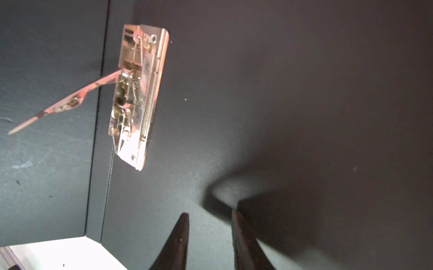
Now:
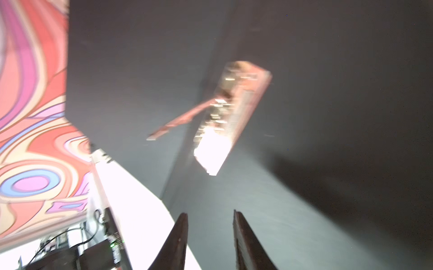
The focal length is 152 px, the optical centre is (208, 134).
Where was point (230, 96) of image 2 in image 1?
[134, 67]
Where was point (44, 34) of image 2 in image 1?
out of view
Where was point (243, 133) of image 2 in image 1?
[157, 106]
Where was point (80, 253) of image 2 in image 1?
out of view
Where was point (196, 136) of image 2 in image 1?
[108, 126]
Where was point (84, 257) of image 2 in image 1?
out of view
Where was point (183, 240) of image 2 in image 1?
on the gripper
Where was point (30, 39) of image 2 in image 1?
out of view
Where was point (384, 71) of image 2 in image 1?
[257, 8]
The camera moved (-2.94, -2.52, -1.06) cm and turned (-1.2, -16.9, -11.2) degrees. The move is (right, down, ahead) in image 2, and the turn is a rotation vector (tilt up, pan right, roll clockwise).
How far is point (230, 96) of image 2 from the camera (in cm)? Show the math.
Match in image 1: (134, 67)
Lens distortion: small
With the camera's turn undone = (134, 67) rotated by (1.2, 16.9, 11.2) degrees = (196, 61)
Shift in y = 61 - 96 = -35 px
Pixels from centre = 61 - 134 = -73 px
Depth = (focal length * move down - pixels from centre * move ahead) / shift = (152 * (-2.52) - (-73) * (-1.06)) / (-35) = (-383.04 - 77.38) / (-35) = -460.42 / (-35) = 13.2 cm
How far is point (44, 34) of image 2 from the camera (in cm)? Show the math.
Match in image 1: out of view, so can't triangulate
Depth by eye ≈ 33.7 cm
